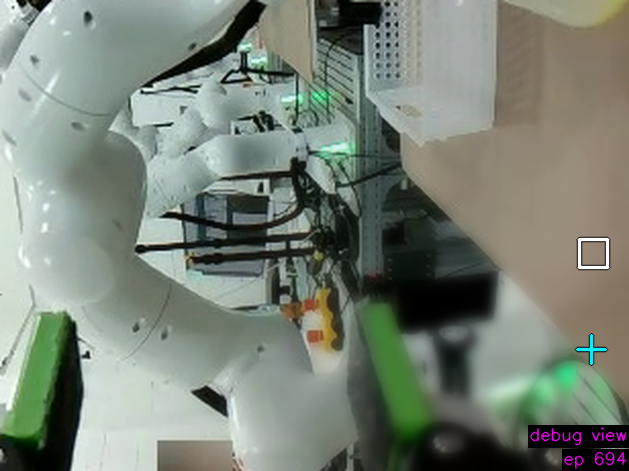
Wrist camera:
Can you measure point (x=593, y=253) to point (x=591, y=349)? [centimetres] 7.4
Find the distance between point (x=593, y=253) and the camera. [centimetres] 52.9
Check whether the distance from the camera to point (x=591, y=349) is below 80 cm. Yep
